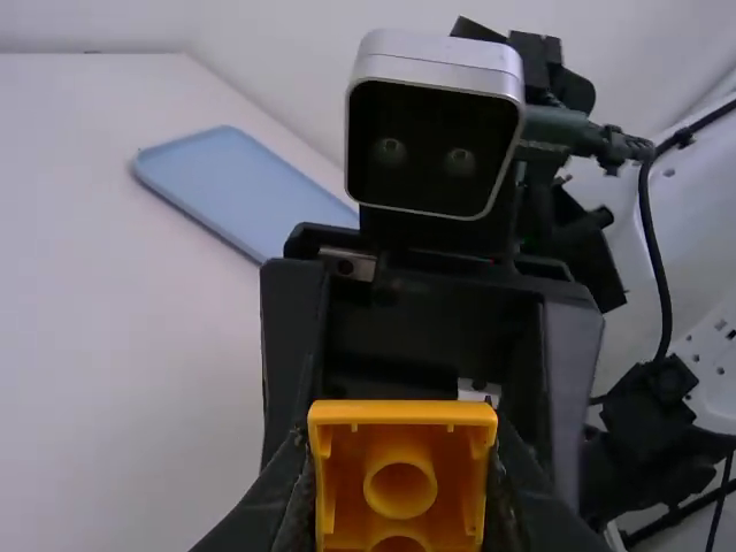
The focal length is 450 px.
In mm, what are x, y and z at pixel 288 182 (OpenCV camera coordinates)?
(-133, -145, 664)

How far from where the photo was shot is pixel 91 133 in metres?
0.454

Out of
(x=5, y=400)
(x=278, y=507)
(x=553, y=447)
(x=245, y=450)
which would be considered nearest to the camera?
(x=278, y=507)

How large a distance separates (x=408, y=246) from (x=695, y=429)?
31.1 centimetres

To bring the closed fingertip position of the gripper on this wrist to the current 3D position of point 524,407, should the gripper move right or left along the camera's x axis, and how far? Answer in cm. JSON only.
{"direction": "right", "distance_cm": 4.1}

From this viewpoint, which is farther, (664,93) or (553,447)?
(664,93)

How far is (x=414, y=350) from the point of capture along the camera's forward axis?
160 millimetres

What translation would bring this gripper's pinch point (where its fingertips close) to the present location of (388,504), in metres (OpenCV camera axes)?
(0.001, 0.002, -0.022)

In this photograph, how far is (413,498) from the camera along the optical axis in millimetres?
61

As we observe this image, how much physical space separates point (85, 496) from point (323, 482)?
0.726 feet

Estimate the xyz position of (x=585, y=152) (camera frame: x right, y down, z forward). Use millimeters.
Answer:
(62, -38, 134)

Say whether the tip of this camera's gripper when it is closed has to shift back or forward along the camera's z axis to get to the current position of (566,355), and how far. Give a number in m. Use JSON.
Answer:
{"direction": "forward", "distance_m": 0.030}

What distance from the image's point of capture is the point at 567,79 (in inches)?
7.46

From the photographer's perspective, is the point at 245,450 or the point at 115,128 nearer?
the point at 245,450

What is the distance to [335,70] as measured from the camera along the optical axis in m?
0.801

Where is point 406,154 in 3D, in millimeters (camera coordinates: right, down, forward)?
(7, -33, 118)

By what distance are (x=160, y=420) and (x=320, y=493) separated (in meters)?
0.249

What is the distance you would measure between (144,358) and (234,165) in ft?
1.173

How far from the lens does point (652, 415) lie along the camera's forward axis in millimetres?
352

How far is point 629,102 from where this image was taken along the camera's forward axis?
76.1 cm

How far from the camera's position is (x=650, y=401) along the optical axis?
1.172 feet

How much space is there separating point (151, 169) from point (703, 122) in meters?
0.474

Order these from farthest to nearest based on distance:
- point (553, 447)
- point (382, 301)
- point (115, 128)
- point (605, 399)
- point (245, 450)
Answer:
point (115, 128) > point (605, 399) > point (245, 450) > point (382, 301) > point (553, 447)

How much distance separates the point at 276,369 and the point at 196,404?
22.4 centimetres

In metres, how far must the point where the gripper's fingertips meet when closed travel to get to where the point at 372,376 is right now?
0.070

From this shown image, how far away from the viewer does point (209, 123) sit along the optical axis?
25.56 inches

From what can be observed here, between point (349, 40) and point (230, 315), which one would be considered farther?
point (349, 40)
